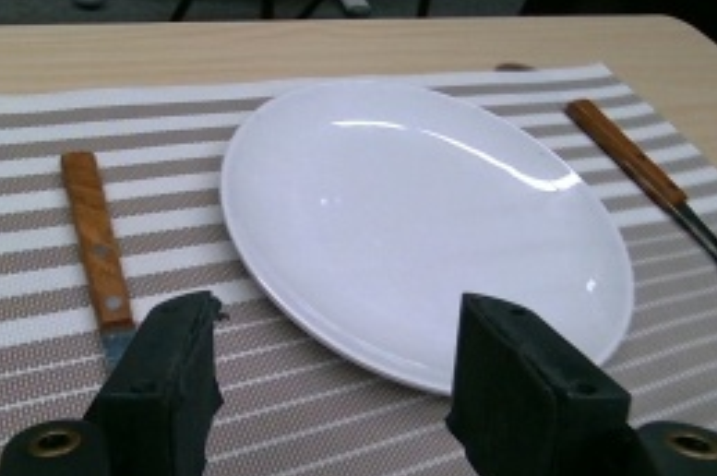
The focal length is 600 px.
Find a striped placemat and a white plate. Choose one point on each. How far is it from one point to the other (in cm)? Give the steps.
Striped placemat: at (366, 466), depth ≈ 22.0 cm
White plate: at (422, 217), depth ≈ 30.0 cm
Offset across the image ≈ 11.1 cm
Depth offset = 30.0 - 22.0 = 8.0 cm
Total distance = sqrt(offset across the image^2 + depth offset^2) = sqrt(11.1^2 + 8.0^2) = 13.7 cm
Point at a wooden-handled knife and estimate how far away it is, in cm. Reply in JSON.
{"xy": [92, 242], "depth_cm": 23.9}
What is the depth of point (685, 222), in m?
0.35
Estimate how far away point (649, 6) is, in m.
1.24
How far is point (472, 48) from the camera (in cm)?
42.8
